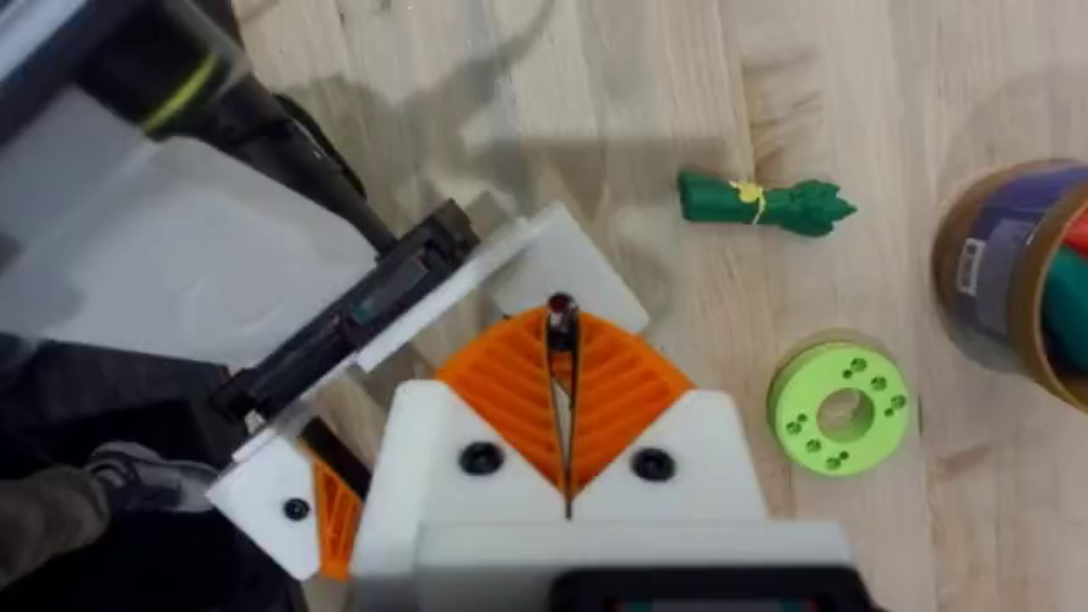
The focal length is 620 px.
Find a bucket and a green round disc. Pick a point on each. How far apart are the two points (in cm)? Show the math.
Bucket: at (1007, 223), depth ~ 33.7 cm
Green round disc: at (840, 371), depth ~ 39.4 cm
Difference in the image plane ~ 10.8 cm
Depth difference = 39.4 - 33.7 = 5.7 cm
Distance = sqrt(difference in the image plane**2 + depth difference**2) = sqrt(10.8**2 + 5.7**2) = 12.2 cm
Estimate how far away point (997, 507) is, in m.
0.439
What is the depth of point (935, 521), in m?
0.440
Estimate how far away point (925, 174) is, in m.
0.390
